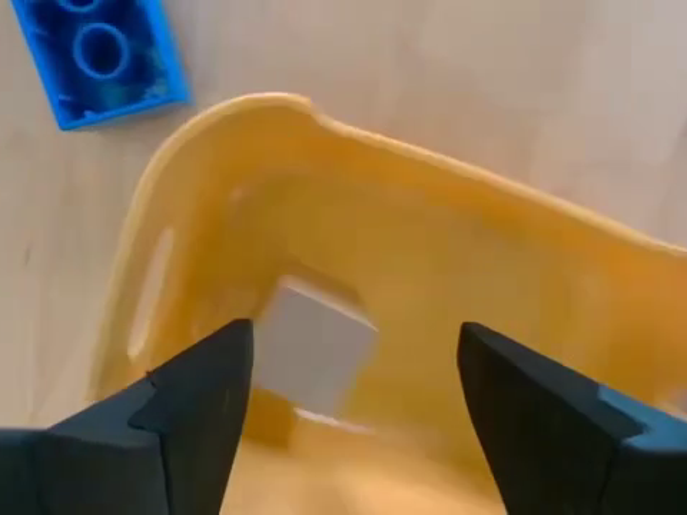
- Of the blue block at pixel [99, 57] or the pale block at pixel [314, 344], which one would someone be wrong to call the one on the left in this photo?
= the pale block
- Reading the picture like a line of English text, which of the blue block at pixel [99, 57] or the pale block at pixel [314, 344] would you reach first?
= the blue block
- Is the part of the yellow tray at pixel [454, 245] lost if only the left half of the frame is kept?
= yes
